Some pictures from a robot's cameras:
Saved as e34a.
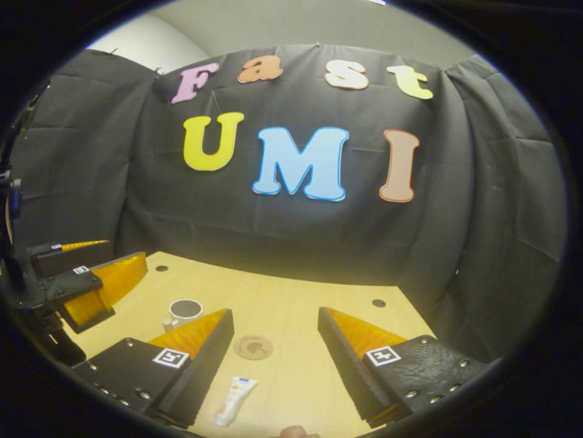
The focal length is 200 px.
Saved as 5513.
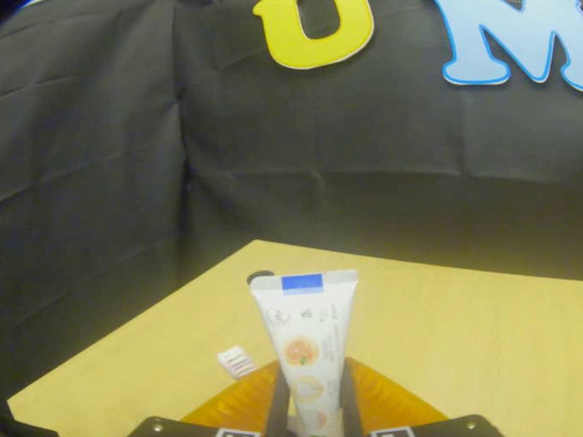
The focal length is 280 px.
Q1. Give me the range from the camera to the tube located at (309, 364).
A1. Around 103 mm.

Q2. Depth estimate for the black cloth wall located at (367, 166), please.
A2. Around 540 mm.

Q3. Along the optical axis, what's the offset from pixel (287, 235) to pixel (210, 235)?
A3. Around 214 mm.

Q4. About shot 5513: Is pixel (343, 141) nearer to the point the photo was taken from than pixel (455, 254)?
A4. No.

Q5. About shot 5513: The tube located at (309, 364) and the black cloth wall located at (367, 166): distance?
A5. Around 498 mm.

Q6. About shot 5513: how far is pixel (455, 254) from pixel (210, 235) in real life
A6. Around 782 mm.

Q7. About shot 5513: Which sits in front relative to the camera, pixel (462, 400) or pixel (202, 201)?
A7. Pixel (462, 400).

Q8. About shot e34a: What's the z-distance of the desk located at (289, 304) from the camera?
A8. Around 577 mm.

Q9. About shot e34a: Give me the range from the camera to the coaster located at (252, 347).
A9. Around 355 mm.

